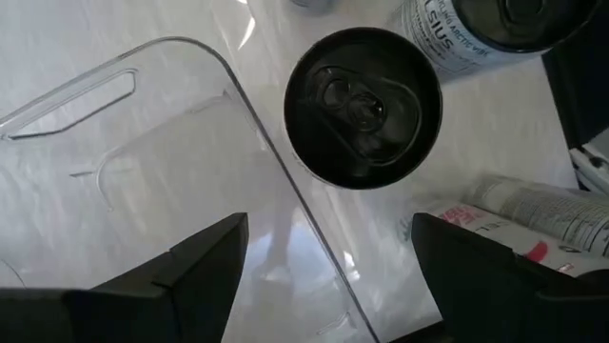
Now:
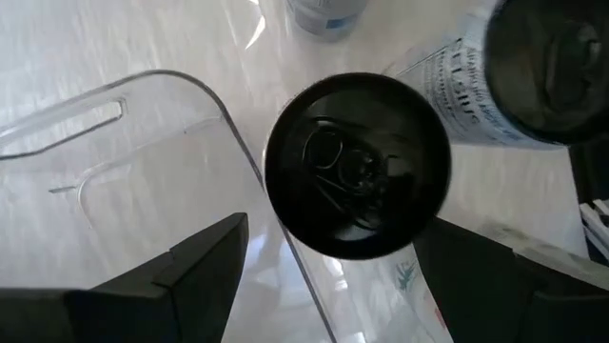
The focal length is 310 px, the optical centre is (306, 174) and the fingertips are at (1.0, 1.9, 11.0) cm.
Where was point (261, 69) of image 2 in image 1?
[259, 46]
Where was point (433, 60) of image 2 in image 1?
[409, 1]
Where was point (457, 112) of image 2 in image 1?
[433, 42]
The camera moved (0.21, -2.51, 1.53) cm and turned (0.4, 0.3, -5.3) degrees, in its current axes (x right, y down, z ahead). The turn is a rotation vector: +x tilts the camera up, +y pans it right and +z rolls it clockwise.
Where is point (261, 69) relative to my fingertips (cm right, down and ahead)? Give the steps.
In image 1: (259, 46)
Lens distortion: small
Without the rotation = (259, 46) rotated by (-0.4, -0.3, 5.3) degrees = (269, 45)
Disparity in y = 45 - 69 = -24 px
Pixels from centre = 45 - 174 = -129 px
Depth = (focal length × move down - pixels from centre × move ahead) / disparity = (310 × (-2.51) - (-129) × 1.53) / (-24) = (-778.1 - (-197.37)) / (-24) = -580.73 / (-24) = 24.2 cm
Right of the camera = (x - centre x) × depth / focal length = (261 - 306) × 24.2 / 310 = -3.5 cm
Down from the camera = (y - centre y) × depth / focal length = (69 - 174) × 24.2 / 310 = -8.2 cm
Offset = (right, down, depth) - fingertips = (-3.5, -8.2, 24.2) - (1.0, 1.9, 11.0) = (-4.5, -10.1, 13.2) cm
Between the fingers? no
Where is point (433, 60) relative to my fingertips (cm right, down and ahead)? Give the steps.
In image 1: (409, 1)
Lens distortion: small
Without the rotation = (409, 1) rotated by (-0.4, -0.3, 5.3) degrees = (422, 14)
Disparity in y = 14 - 60 = -46 px
Pixels from centre = 14 - 174 = -160 px
Depth = (focal length × move down - pixels from centre × move ahead) / disparity = (310 × (-2.51) - (-160) × 1.53) / (-46) = (-778.1 - (-244.8)) / (-46) = -533.3 / (-46) = 11.6 cm
Right of the camera = (x - centre x) × depth / focal length = (433 - 306) × 11.6 / 310 = 4.8 cm
Down from the camera = (y - centre y) × depth / focal length = (60 - 174) × 11.6 / 310 = -4.3 cm
Offset = (right, down, depth) - fingertips = (4.8, -4.3, 11.6) - (1.0, 1.9, 11.0) = (3.8, -6.2, 0.6) cm
Between the fingers? no
